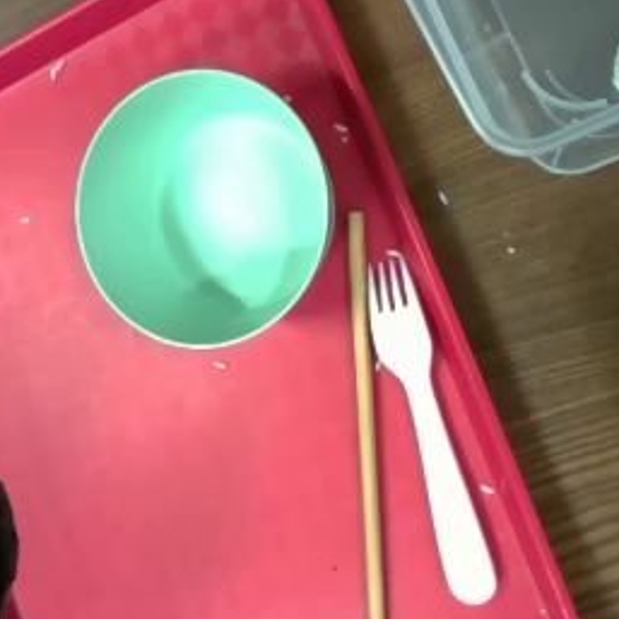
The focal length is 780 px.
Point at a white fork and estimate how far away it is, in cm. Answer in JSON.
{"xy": [403, 340], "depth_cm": 35.2}
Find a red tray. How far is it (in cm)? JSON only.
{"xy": [167, 451], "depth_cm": 39.2}
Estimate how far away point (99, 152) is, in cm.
34.2
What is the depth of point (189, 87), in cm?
33.7
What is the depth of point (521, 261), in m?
0.35
